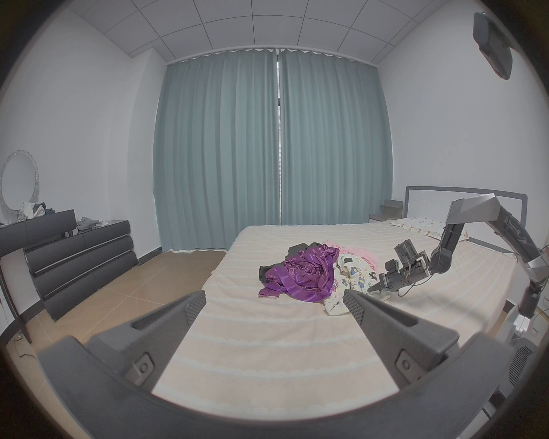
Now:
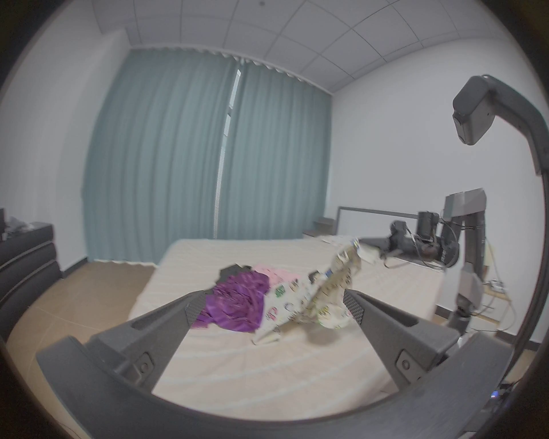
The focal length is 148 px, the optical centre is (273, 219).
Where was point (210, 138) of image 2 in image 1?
[265, 130]
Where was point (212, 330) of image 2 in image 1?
[282, 300]
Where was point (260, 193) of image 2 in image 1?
[322, 177]
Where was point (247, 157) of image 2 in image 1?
[304, 143]
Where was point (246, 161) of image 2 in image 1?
[304, 147]
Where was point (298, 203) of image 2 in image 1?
[362, 185]
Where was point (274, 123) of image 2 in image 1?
[325, 105]
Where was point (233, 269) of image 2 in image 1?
[301, 247]
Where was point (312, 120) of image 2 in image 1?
[363, 96]
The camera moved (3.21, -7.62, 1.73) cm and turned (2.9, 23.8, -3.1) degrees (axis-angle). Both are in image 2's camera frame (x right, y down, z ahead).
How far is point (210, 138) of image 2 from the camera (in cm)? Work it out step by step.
In image 1: (265, 130)
Lens distortion: too large to triangulate
Depth by eye ≈ 144.6 cm
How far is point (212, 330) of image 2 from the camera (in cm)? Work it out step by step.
In image 1: (282, 300)
Lens distortion: too large to triangulate
Depth by eye ≈ 37.5 cm
